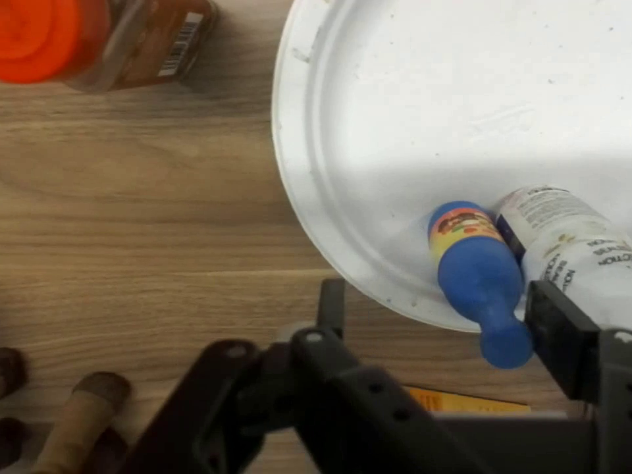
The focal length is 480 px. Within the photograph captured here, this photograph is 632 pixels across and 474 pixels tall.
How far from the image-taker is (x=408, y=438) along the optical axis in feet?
0.260

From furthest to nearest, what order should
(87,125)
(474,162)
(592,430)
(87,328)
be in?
(87,328) > (87,125) > (474,162) > (592,430)

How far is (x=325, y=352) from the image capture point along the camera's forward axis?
11.5cm

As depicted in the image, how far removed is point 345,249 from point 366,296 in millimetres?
44

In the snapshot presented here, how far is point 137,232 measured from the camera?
0.910 ft

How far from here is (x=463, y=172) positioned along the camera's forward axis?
0.786ft

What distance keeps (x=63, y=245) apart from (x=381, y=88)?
199 mm

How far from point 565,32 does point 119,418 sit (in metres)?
0.345

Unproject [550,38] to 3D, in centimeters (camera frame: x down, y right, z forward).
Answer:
(-9.0, 10.6, 21.2)

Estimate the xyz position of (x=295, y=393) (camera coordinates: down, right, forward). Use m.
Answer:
(0.037, -0.005, 0.116)

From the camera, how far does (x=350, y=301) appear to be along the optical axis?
27.7 cm

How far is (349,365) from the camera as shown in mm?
104

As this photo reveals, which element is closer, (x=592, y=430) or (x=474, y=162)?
(x=592, y=430)

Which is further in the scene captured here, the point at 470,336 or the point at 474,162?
the point at 470,336

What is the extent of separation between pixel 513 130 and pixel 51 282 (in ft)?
0.895

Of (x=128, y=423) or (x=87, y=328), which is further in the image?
(x=128, y=423)

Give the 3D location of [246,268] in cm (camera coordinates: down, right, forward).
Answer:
(1.8, -3.9, 27.7)

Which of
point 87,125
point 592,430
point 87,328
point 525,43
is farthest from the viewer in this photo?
point 87,328

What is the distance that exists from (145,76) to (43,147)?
106 mm

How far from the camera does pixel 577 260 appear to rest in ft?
0.540

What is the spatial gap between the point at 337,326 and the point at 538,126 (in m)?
0.160

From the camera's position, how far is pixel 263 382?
0.113 metres

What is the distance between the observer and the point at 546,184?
0.236 m
